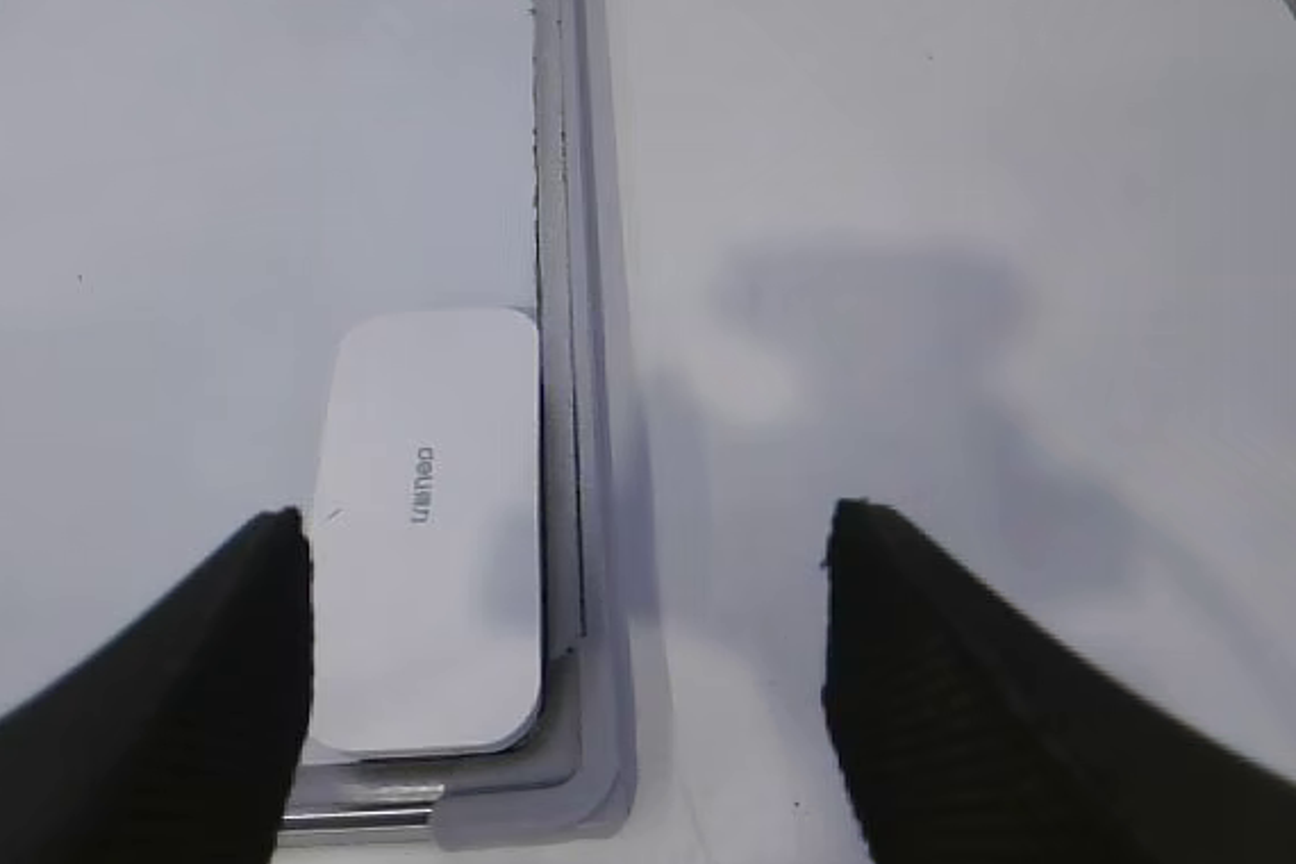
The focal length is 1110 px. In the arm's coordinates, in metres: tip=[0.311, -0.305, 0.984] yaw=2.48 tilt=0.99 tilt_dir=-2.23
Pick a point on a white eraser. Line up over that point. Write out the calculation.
White eraser: pixel (424, 514)
Where the gripper would land: (554, 853)
Gap right in the picture ≈ -0.035 m
Gap up in the picture ≈ 0.078 m
Picture right, in the arm's axes = (cos(yaw), sin(yaw)) = (cos(2.48), sin(2.48)) = (-0.789, 0.614)
Picture up, in the arm's axes = (-sin(yaw), cos(yaw)) = (-0.614, -0.789)
Move = gap right * picture right + gap up * picture up = -0.035 * (-0.789, 0.614) + 0.078 * (-0.614, -0.789) = (-0.020, -0.083) m
Goal = tip + move = (0.311, -0.305) + (-0.020, -0.083) = (0.291, -0.388) m
Length of the move = sqrt((-0.020)^2 + (-0.083)^2) = 0.085 m
Lined up to begin with (within 0.02 m)? 0.085 >= 0.02, so no
